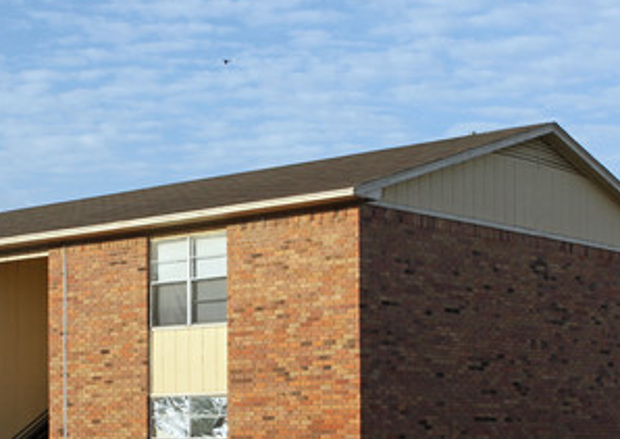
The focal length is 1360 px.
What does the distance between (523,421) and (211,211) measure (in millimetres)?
6886

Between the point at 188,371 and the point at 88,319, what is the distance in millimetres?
2871

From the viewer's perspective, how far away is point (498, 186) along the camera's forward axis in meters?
24.6

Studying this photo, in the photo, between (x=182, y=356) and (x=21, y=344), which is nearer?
(x=182, y=356)

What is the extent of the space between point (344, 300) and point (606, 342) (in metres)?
7.87

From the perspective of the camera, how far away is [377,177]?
72.1 ft

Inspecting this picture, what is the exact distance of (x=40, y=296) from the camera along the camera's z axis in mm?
30155

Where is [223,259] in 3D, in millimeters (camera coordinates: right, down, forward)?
(-1491, 683, 23513)

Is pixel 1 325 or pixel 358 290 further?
pixel 1 325

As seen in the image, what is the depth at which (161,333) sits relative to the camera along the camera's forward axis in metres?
24.1

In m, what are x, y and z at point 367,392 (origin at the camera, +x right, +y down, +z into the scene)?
(0.89, 2.69, 21.16)

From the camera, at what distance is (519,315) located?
24.9 metres

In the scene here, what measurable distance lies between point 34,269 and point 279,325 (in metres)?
9.57

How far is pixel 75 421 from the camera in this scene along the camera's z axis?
25353 millimetres

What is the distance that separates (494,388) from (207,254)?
555 cm

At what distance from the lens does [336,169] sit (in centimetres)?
2542

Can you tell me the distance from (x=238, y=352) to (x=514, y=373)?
521cm

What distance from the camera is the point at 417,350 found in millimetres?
22346

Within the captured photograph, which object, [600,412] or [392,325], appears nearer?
[392,325]

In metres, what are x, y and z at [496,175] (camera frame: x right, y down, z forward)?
(3.31, -0.77, 24.60)

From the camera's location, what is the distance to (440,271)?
2306cm
